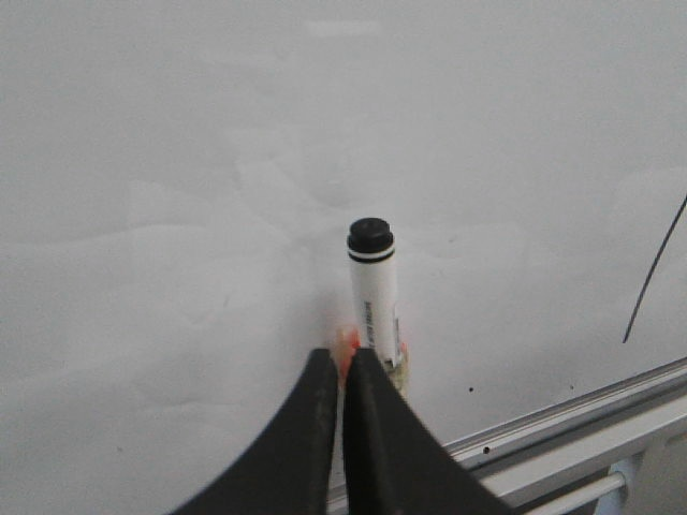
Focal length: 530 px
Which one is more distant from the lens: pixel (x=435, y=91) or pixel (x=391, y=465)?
Pixel (x=435, y=91).
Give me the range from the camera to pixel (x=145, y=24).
0.140 metres.
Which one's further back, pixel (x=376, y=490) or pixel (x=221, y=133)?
Pixel (x=221, y=133).
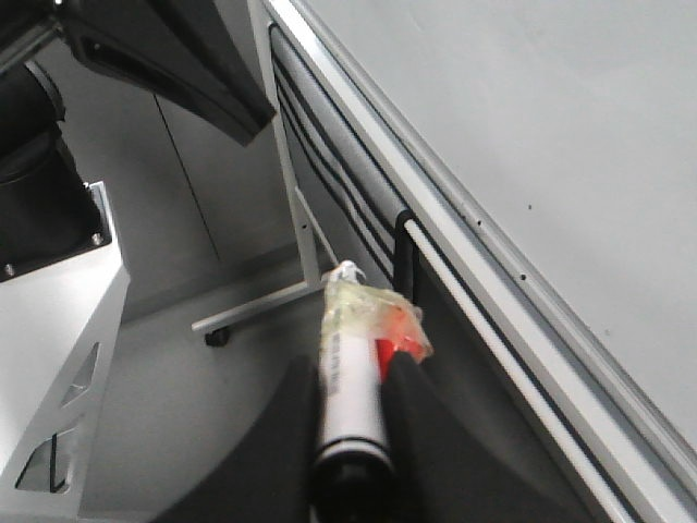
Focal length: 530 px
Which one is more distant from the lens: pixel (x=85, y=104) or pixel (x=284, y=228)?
Pixel (x=284, y=228).
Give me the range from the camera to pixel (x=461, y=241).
0.385 metres.
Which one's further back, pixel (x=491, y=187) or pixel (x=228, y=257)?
Pixel (x=228, y=257).
